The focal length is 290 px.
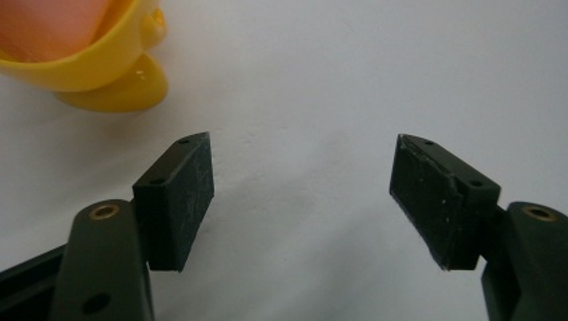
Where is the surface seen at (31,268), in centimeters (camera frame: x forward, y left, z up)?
(6.2, 5.5, -2.3)

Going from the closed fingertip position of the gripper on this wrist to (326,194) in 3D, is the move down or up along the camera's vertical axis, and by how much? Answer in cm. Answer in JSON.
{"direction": "down", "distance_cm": 2.0}

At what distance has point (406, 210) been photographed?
9.7 cm

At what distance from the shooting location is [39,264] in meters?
0.063

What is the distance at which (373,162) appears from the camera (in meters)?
0.145

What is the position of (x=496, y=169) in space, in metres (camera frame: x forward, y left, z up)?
(0.158, -0.116, -0.005)

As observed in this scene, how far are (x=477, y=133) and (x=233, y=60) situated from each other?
0.145m

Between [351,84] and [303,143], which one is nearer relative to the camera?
[303,143]

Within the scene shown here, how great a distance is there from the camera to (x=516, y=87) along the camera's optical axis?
0.192m

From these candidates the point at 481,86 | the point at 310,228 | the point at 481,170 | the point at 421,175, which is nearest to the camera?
the point at 421,175

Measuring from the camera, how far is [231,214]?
0.122 metres

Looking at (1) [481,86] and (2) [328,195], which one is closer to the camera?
(2) [328,195]

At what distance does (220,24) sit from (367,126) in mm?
103

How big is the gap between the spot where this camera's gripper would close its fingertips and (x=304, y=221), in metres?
0.036

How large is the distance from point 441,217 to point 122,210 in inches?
3.29

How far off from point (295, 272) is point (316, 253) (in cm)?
1.2

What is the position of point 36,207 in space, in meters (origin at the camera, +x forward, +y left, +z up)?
(0.111, 0.095, -0.018)

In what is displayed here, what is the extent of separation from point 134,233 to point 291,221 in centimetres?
7.1

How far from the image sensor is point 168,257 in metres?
0.076

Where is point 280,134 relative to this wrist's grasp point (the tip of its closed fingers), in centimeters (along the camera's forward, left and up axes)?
(3.5, 0.6, 0.8)

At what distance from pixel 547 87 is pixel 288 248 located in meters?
0.213

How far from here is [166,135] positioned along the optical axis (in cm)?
13.3

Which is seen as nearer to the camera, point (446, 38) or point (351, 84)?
point (351, 84)

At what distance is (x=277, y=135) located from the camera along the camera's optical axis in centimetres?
14.3

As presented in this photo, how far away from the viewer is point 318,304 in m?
0.113

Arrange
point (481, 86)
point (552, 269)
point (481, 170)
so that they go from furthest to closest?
1. point (481, 86)
2. point (481, 170)
3. point (552, 269)

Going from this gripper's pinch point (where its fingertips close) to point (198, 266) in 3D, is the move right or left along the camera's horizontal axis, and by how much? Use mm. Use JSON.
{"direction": "left", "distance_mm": 37}
